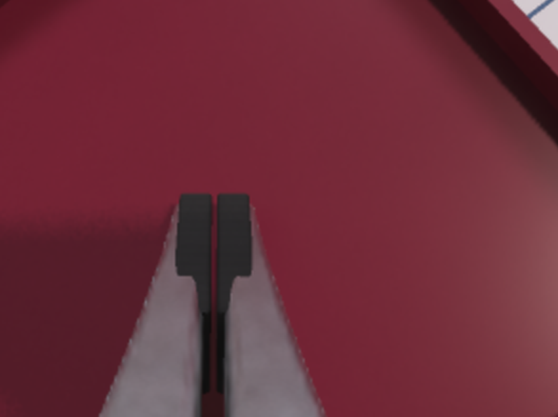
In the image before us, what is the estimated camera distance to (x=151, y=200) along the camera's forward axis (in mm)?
160

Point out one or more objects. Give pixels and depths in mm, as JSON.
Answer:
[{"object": "tray", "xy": [358, 151], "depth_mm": 154}]

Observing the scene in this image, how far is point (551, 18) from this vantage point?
0.502 ft

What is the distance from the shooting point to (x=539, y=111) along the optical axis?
0.149 m

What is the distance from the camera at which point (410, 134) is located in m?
0.153
